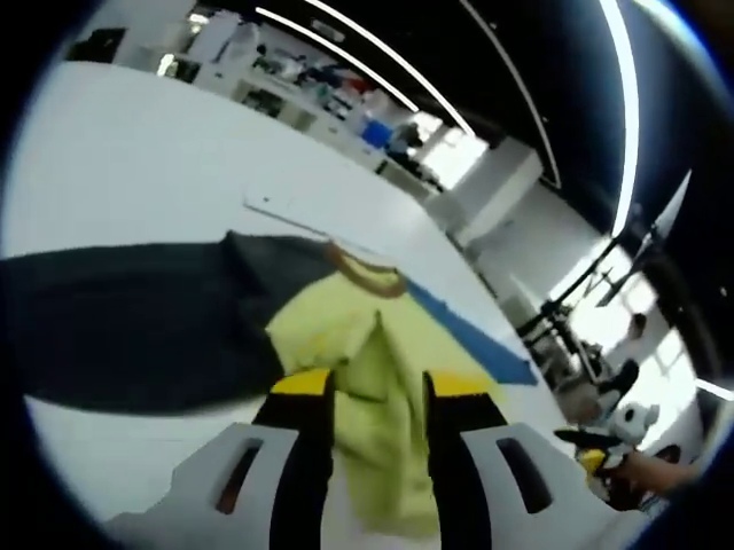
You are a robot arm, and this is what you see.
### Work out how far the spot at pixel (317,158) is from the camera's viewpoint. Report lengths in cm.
Maybe 58.6 cm.

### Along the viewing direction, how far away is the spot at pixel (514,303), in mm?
Roughly 1850 mm.

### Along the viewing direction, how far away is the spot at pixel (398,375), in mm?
I'd estimate 165 mm.

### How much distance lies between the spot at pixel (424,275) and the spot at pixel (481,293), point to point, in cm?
I get 30.2 cm.

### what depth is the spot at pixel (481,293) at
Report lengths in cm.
I'd estimate 66.4 cm.

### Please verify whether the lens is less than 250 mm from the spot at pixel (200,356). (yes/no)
yes

